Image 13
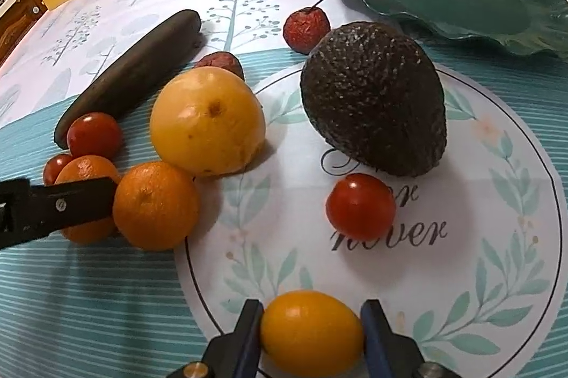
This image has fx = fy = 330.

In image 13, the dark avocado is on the right.
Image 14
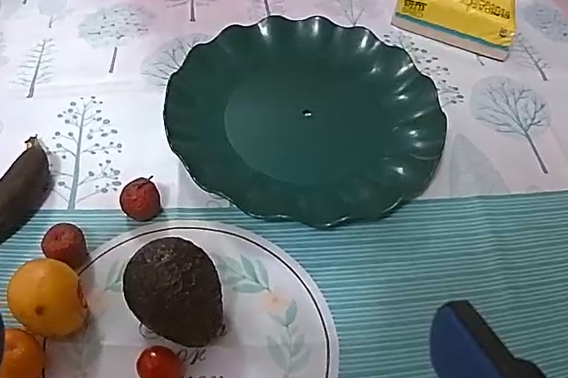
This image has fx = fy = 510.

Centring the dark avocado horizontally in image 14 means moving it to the right.
